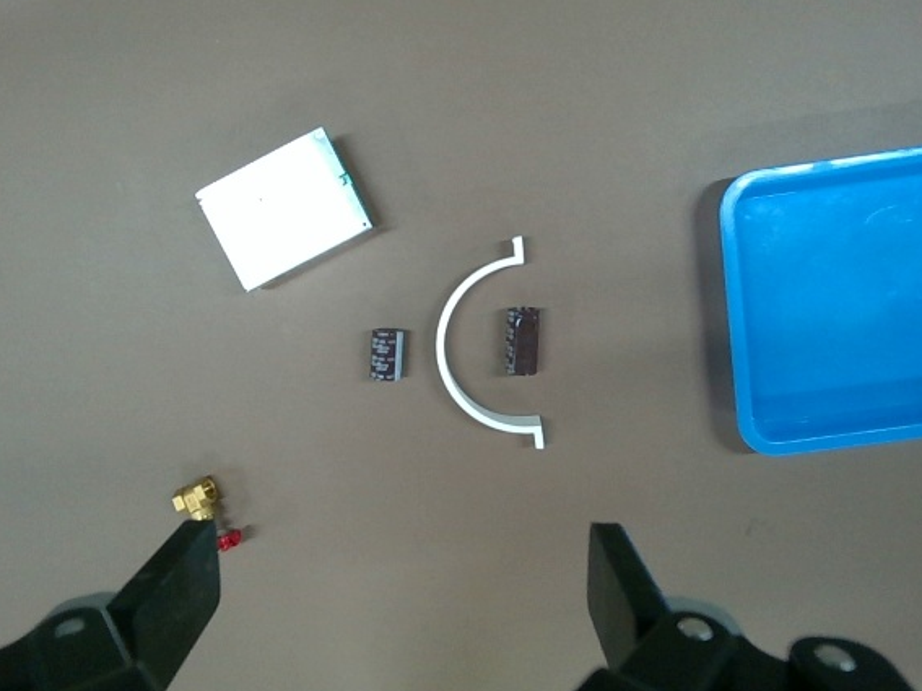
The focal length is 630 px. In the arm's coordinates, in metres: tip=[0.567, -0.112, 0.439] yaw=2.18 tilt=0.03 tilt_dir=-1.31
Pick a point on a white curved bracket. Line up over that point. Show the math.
White curved bracket: pixel (519, 425)
Where the gripper would land: (443, 349)
Offset right in the picture: about 0.070 m
Offset up in the picture: about -0.073 m
Picture right, in the arm's axes = (cos(yaw), sin(yaw)) = (cos(2.18), sin(2.18)) = (-0.572, 0.820)
Picture up, in the arm's axes = (-sin(yaw), cos(yaw)) = (-0.820, -0.572)
Move = offset right * picture right + offset up * picture up = 0.070 * (-0.572, 0.820) + (-0.073) * (-0.820, -0.572) = (0.020, 0.099) m
Target = tip + move = (0.567, -0.112) + (0.020, 0.099) = (0.587, -0.013) m
Length of the move = sqrt(0.020^2 + 0.099^2) = 0.101 m
Lined up already (within 0.02 m)? 0.101 >= 0.02, so no
